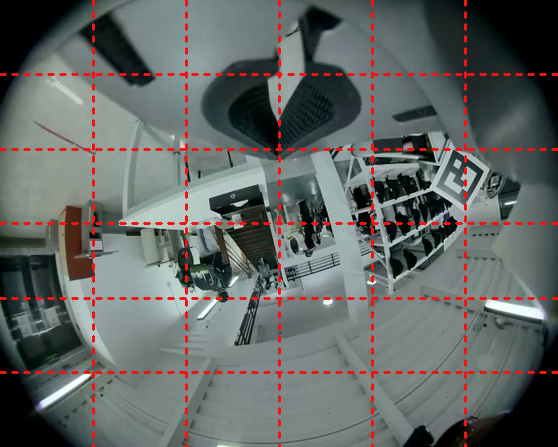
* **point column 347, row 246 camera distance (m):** 1.6
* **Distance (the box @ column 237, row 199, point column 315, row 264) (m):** 6.4
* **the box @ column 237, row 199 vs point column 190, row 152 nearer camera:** box @ column 237, row 199
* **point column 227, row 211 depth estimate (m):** 0.7
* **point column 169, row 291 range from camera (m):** 2.4
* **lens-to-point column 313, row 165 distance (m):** 1.9
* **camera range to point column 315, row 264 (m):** 6.2
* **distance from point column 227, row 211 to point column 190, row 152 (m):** 1.0
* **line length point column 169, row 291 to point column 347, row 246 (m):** 3.8
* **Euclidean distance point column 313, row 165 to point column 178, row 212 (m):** 1.9
